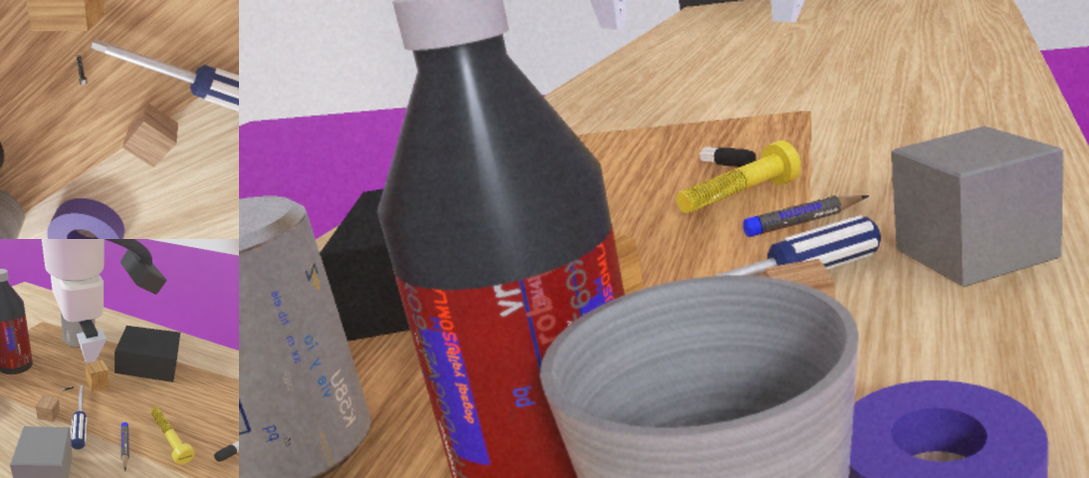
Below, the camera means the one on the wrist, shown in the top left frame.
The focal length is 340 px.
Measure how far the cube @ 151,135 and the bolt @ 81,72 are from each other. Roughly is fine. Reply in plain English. Around 3 inches.
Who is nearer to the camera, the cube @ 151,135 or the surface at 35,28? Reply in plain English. I'd say the surface at 35,28.
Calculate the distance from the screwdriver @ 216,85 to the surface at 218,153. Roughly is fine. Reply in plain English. It's about 3 inches.
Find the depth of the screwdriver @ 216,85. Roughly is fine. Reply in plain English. The screwdriver @ 216,85 sits about 8 inches away.
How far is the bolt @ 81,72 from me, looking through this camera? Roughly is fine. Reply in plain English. That's 10 inches.
